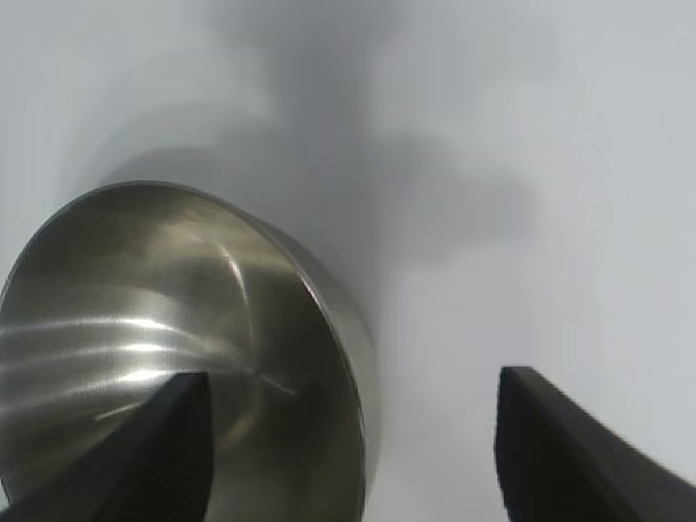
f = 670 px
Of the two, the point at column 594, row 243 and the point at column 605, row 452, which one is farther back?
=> point at column 594, row 243
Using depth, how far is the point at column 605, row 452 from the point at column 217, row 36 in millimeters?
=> 314
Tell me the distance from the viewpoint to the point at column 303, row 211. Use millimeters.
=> 332
